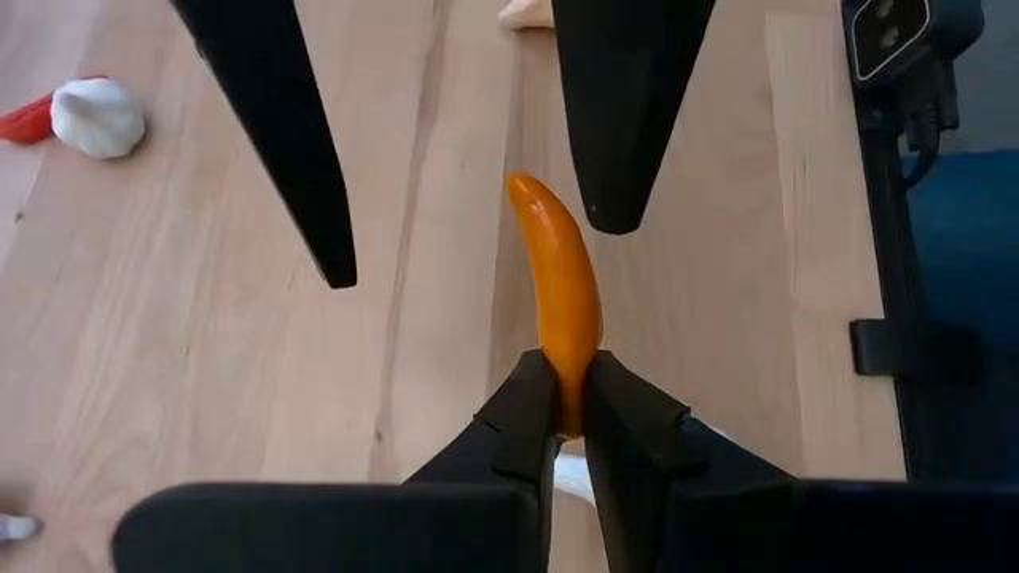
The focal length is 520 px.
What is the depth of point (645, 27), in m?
0.08
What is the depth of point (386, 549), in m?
0.04
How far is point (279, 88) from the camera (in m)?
0.06
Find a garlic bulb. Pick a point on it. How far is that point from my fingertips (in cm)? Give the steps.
Where the fingertips would meet: at (561, 382), depth: about 11.0 cm
Garlic bulb: at (97, 113), depth: about 24.0 cm
Ahead = object depth - fingertip depth = 24.0 - 11.0 = 13.0 cm
Right of the fingertips: about -20.5 cm
Down from the fingertips: about -10.3 cm
Straight-line distance = sqrt(ahead^2 + right^2 + down^2) = sqrt(13.0^2 + (-20.5)^2 + (-10.3)^2) = 26.4 cm
